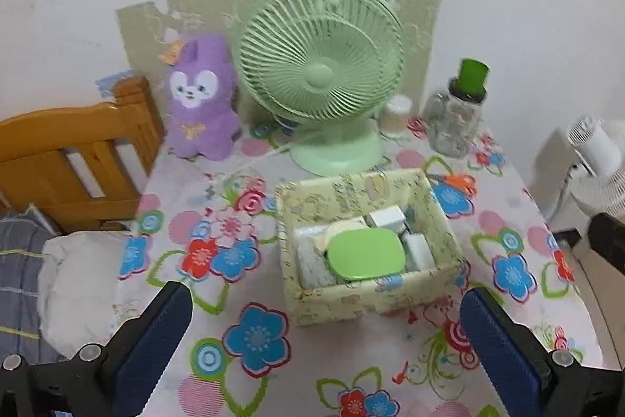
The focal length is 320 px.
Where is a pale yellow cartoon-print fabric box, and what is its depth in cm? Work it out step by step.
Position in the image: (324, 200)
Edges: (360, 174), (378, 311)
Size in the image = √((378 - 360)² + (311 - 174)²) = 138 px
True size ≈ 17.4 cm
Distance = focal length · true size / size in the image = 320 · 17.4 / 138 = 40.3 cm
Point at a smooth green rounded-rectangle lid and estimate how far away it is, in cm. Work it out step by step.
Position in the image: (368, 252)
Edges: (327, 259), (403, 248)
Size in the image = √((403 - 327)² + (259 - 248)²) = 77 px
True size ≈ 9.3 cm
Distance = focal length · true size / size in the image = 320 · 9.3 / 77 = 38.6 cm
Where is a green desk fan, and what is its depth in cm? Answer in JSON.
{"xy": [321, 55], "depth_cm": 34.5}
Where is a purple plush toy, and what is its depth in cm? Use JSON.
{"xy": [204, 121], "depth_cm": 52.2}
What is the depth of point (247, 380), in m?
0.324
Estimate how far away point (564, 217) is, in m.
1.168
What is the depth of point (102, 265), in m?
0.472
